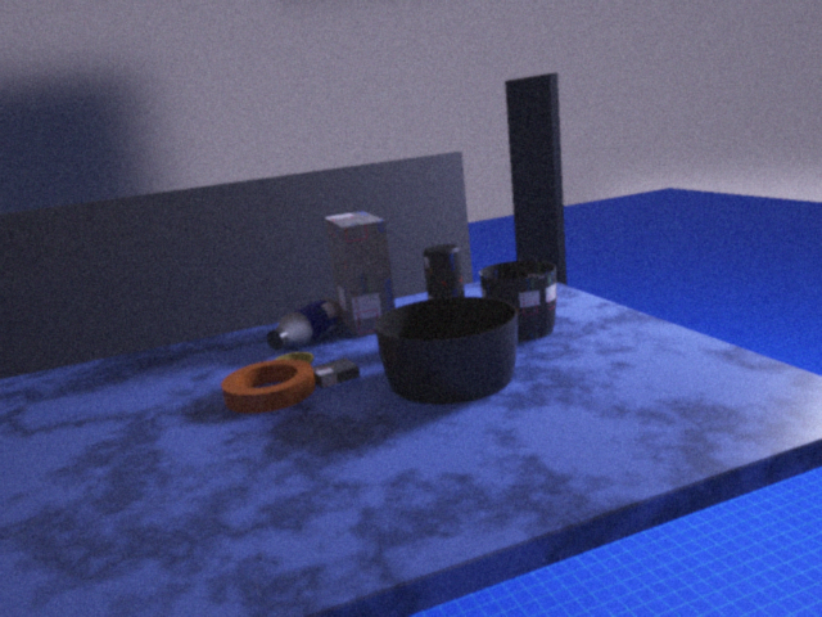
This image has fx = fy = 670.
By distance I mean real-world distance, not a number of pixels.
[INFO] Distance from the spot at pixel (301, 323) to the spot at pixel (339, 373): 164 mm
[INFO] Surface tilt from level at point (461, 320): 85 deg
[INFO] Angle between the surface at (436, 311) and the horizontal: 88 deg
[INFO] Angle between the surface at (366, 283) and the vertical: 0 deg
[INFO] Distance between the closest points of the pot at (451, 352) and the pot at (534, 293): 48 mm
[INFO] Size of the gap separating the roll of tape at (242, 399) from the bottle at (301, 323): 72 mm
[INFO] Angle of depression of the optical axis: 16 deg
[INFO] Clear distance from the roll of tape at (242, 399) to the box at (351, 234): 149 mm
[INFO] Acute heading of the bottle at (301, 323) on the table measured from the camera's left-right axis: 60 deg
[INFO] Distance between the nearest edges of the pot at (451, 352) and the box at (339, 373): 40 mm
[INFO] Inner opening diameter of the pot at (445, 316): 167 mm
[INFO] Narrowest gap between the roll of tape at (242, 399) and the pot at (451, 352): 89 mm
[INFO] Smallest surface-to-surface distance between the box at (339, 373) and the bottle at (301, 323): 104 mm
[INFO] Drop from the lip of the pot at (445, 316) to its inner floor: 73 mm
